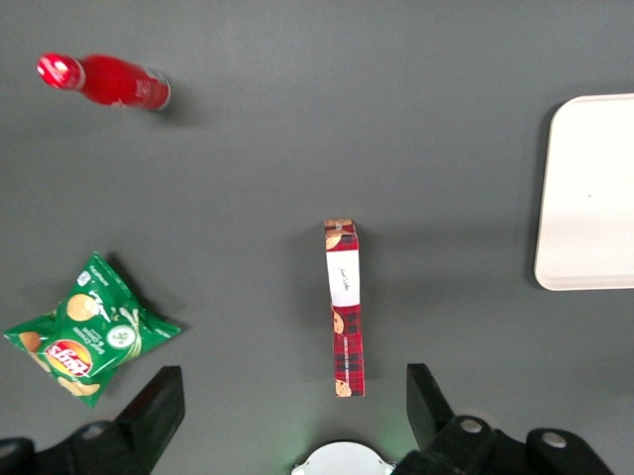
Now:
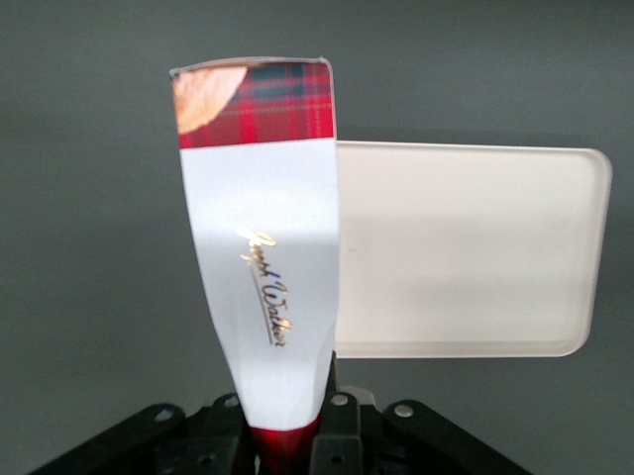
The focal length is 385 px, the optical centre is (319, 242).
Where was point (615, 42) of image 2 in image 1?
out of view
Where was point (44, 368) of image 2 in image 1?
[296, 308]
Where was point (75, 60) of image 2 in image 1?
[336, 41]
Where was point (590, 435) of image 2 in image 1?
out of view
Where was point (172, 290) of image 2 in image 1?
[408, 240]
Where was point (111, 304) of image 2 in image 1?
hidden
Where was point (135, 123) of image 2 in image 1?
[385, 94]
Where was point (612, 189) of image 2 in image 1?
out of view
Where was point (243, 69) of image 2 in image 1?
moved
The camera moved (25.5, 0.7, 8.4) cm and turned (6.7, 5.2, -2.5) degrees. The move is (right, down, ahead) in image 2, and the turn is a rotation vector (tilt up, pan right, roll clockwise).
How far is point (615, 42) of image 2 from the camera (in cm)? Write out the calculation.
Same point in image 1: out of view, so can't triangulate
Depth ≈ 42.7 cm
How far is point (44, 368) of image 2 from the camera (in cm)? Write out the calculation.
Same point in image 1: (296, 308)
Lens distortion: small
Corrected for the turn = (296, 308) rotated by (-6.7, -5.2, 2.5) degrees = (255, 355)
Parallax in x = 255 − 44 = 211 px
Pixels from centre = 255 − 319 = -64 px
Depth = (focal length × move right − pixels from centre × move ahead) ÷ parallax = (385 × 25.5 − (-64) × 8.4) ÷ 211 = (9817.5 − (-537.6)) ÷ 211 = 10355.1 ÷ 211 = 49.1 cm
